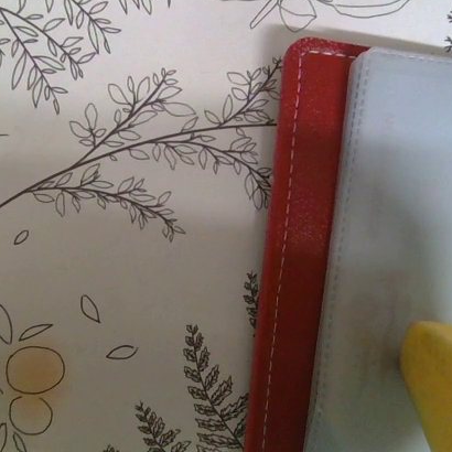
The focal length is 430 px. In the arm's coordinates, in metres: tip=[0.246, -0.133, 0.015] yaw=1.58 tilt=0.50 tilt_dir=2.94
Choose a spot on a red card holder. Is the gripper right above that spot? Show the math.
Red card holder: pixel (315, 63)
Spot straight below the gripper: (184, 338)
Gap right in the image: about 0.029 m
Gap up in the image: about 0.062 m
Image right, in the arm's axes = (cos(yaw), sin(yaw)) = (cos(1.58), sin(1.58)) = (-0.009, 1.000)
Image up, in the arm's axes = (-sin(yaw), cos(yaw)) = (-1.000, -0.009)
Move = gap right * image right + gap up * image up = 0.029 * (-0.009, 1.000) + 0.062 * (-1.000, -0.009) = (-0.062, 0.028) m
Target = tip + move = (0.246, -0.133) + (-0.062, 0.028) = (0.184, -0.105) m
Length of the move = sqrt((-0.062)^2 + 0.028^2) = 0.068 m
Lined up (within 0.02 m)? 0.068 >= 0.02, so no
